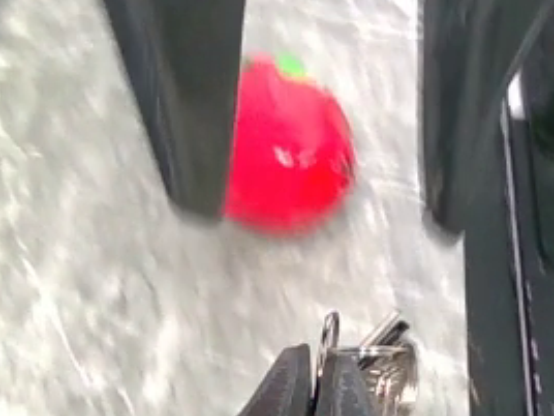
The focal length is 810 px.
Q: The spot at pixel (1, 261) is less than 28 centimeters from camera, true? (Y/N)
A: N
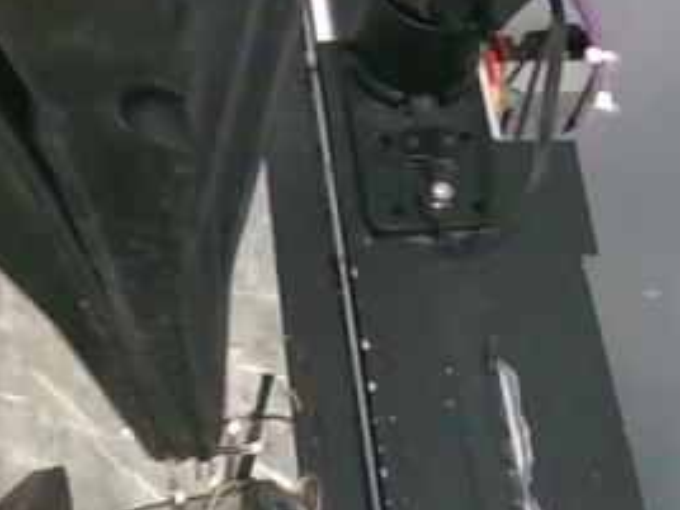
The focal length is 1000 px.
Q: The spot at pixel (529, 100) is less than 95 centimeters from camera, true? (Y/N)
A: Y
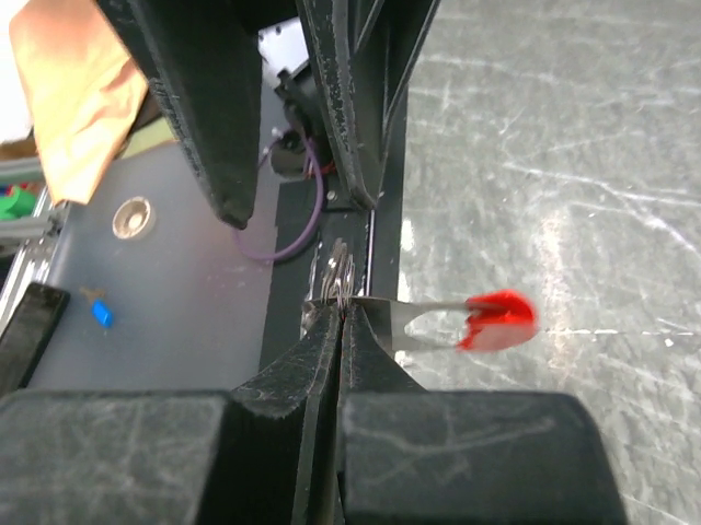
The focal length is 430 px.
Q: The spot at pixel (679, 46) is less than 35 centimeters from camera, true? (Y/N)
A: N
